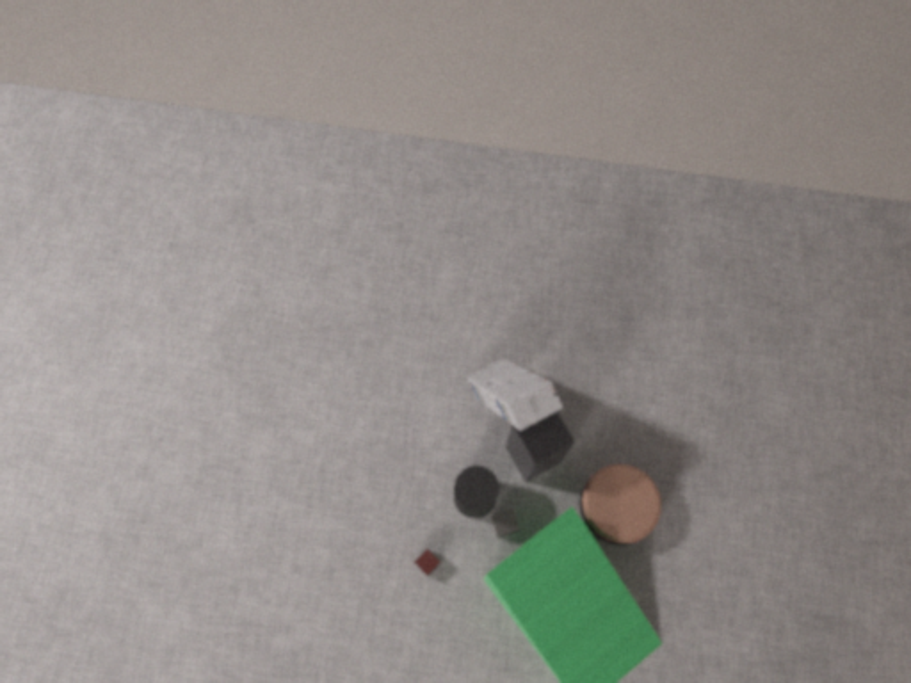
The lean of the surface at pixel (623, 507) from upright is 90 degrees.
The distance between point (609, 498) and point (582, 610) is 12.1 centimeters.
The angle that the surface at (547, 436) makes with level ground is 0 degrees.
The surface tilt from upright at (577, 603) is 64 degrees.
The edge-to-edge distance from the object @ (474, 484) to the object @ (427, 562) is 5.4 centimeters.
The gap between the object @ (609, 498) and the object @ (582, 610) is 1.3 centimeters.
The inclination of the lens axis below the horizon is 71 degrees.
